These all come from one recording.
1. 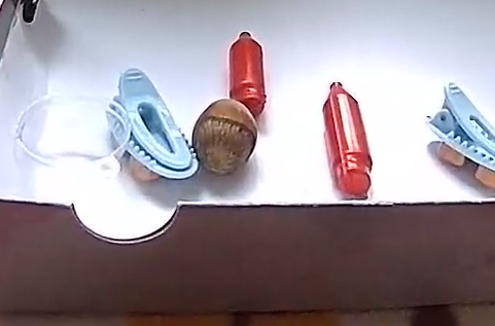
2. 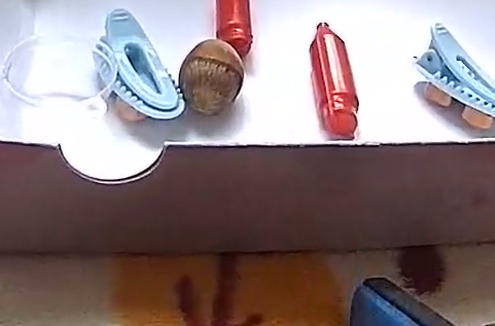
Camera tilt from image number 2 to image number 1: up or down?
Up
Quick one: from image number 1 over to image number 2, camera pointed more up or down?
Down
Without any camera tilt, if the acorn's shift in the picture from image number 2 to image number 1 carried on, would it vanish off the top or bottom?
Bottom
